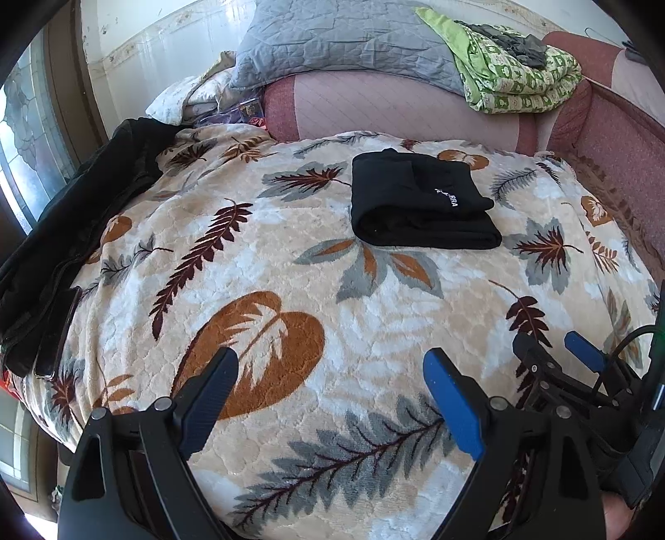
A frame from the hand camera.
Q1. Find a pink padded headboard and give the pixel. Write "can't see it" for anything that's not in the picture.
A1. x=395, y=108

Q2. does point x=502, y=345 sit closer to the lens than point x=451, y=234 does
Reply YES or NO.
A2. YES

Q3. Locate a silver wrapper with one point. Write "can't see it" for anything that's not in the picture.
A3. can't see it

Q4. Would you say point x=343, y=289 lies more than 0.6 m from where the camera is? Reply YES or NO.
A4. NO

